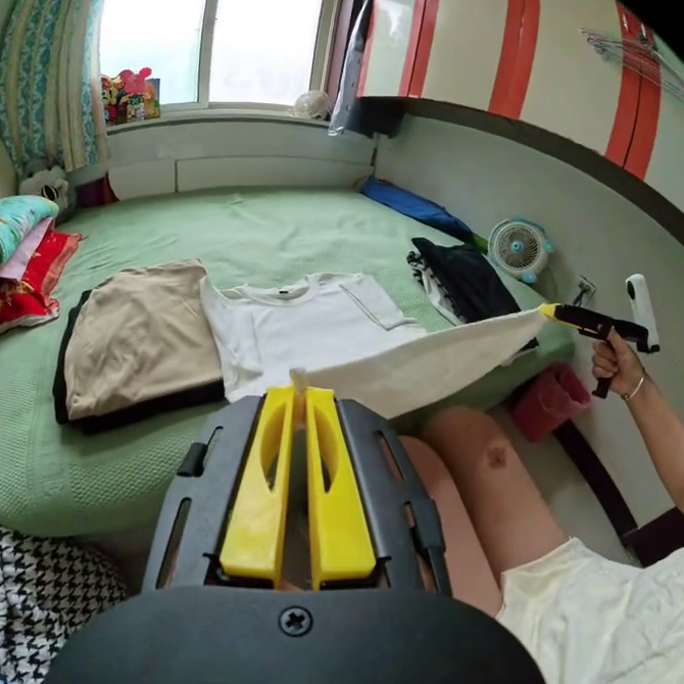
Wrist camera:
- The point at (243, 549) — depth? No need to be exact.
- Roughly 5 cm.
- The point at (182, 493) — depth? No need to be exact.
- Roughly 6 cm.
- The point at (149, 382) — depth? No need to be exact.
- Roughly 37 cm.
